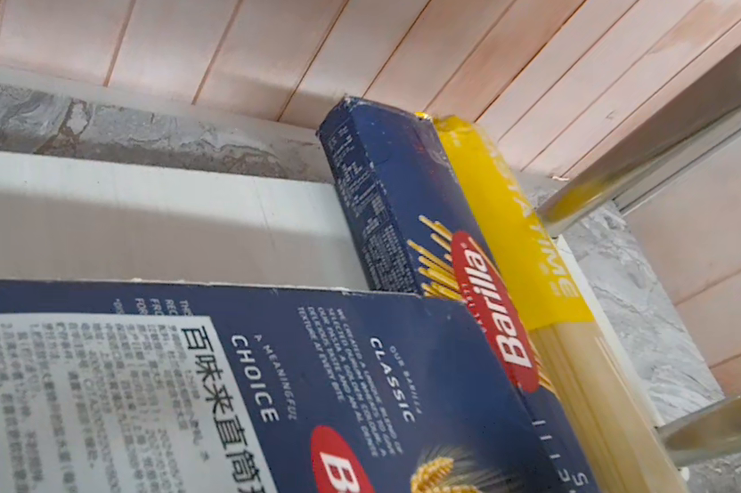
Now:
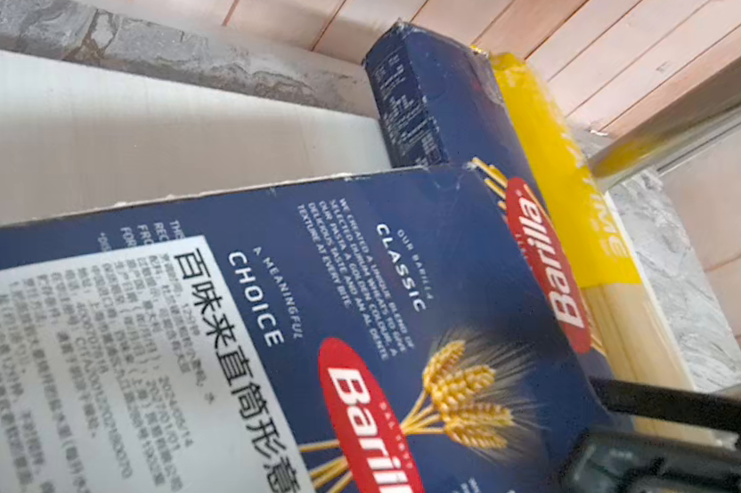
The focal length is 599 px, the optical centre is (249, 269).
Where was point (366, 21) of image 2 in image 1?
[325, 93]
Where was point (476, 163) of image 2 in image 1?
[423, 220]
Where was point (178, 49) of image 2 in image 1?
[149, 130]
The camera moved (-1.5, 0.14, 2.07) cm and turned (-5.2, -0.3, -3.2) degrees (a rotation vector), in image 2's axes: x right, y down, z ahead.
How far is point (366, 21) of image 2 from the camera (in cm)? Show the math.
In image 1: (325, 93)
Lens distortion: small, but non-square pixels can throw off triangulation
Estimated depth ≈ 45.9 cm
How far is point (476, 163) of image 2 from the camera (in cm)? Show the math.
In image 1: (423, 220)
Lens distortion: small
Corrected for the turn = (423, 220) rotated by (5.2, 0.3, 3.2) degrees = (432, 175)
Parallax in x = 432 - 476 = -44 px
Pixels from centre = 432 - 249 = 183 px
Depth = (focal length * move right - pixels from centre * move ahead) / parallax = (599 * (-1.5) - 183 * 2.07) / (-44) = (-898.5 - 378.81) / (-44) = -1277.31 / (-44) = 29.0 cm
